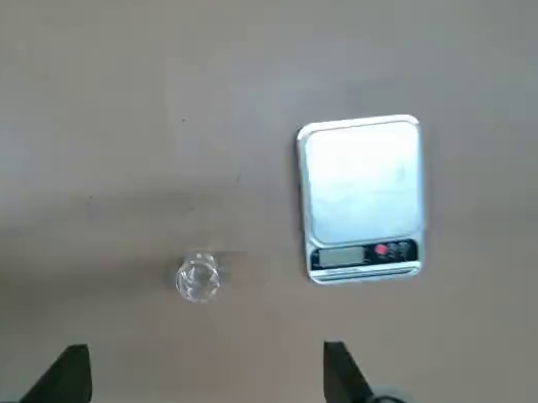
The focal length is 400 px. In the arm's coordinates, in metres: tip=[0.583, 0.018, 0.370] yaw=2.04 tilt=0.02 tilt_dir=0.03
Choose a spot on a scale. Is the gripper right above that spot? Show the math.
Scale: at (359, 164)
Spot straight below the gripper: (228, 212)
Gap right in the picture: about 0.158 m
Gap up in the picture: about 0.061 m
Picture right, in the arm's axes = (cos(yaw), sin(yaw)) = (cos(2.04), sin(2.04)) = (-0.452, 0.892)
Picture up, in the arm's axes = (-sin(yaw), cos(yaw)) = (-0.892, -0.452)
Move = gap right * picture right + gap up * picture up = 0.158 * (-0.452, 0.892) + 0.061 * (-0.892, -0.452) = (-0.126, 0.113) m
Goal = tip + move = (0.583, 0.018) + (-0.126, 0.113) = (0.457, 0.131) m
Distance to move = sqrt((-0.126)^2 + 0.113^2) = 0.169 m
Lined up (within 0.02 m)? 0.169 >= 0.02, so no
